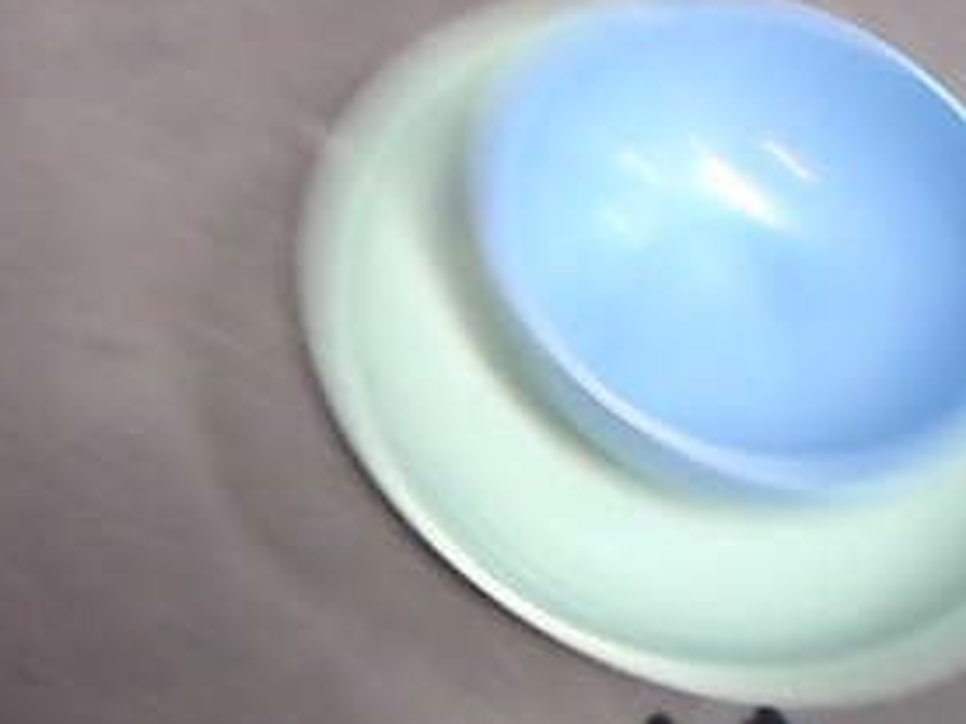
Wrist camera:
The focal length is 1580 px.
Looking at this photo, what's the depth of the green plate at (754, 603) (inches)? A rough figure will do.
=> Approximately 15 in.
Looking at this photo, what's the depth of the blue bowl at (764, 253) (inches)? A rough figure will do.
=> Approximately 17 in.
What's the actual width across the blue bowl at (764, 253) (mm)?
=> Approximately 128 mm.
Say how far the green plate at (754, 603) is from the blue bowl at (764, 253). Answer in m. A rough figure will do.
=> Approximately 0.10 m.
